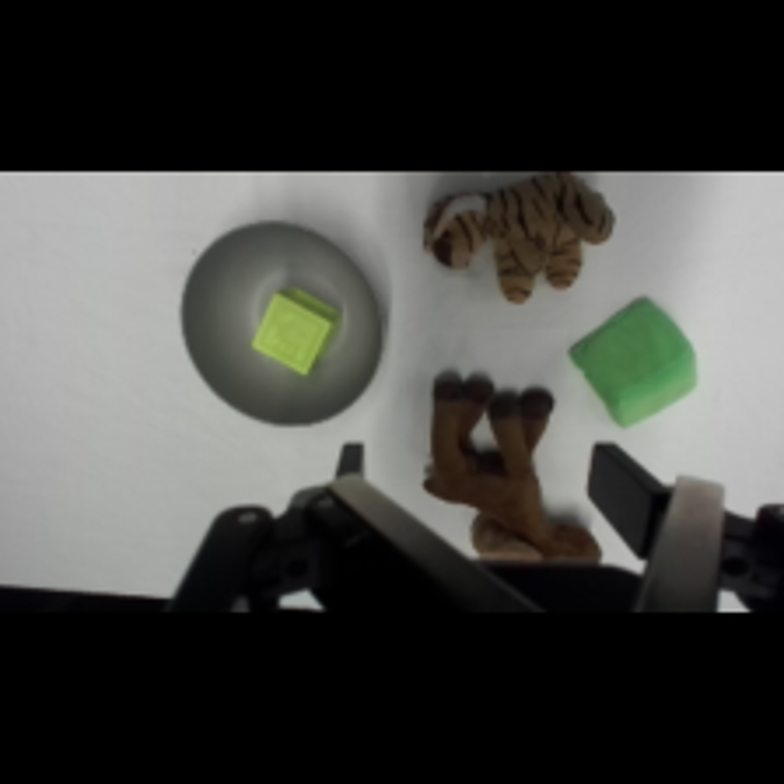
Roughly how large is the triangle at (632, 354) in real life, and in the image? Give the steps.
Actual size ≈ 9.1 cm
Opposite edges: (607, 318), (668, 404)
Apparent size = √((668 − 607)² + (404 − 318)²) = 105 px
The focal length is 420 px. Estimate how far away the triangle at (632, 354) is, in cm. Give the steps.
Depth = focal length × actual size ÷ apparent size = 420 × 9.1 ÷ 105 = 36.4 cm
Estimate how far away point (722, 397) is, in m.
0.411
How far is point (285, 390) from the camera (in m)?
0.430
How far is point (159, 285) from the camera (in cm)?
42.0
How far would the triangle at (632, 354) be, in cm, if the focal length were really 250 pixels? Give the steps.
Depth = focal length × actual size ÷ apparent size = 250 × 9.1 ÷ 105 = 21.7 cm
